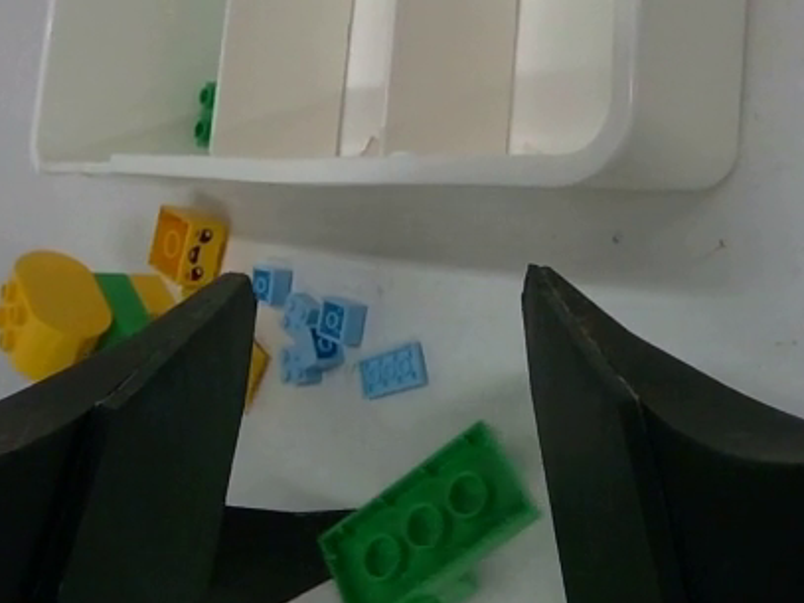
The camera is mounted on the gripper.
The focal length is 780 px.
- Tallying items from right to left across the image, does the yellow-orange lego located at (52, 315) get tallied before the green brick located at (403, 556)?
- No.
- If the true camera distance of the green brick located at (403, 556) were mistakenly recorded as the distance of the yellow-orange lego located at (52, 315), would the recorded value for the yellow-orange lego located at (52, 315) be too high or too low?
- Too low.
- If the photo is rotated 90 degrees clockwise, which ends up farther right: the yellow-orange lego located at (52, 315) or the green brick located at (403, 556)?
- The yellow-orange lego.
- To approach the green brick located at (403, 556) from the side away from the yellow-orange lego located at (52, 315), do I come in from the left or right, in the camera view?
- Right.
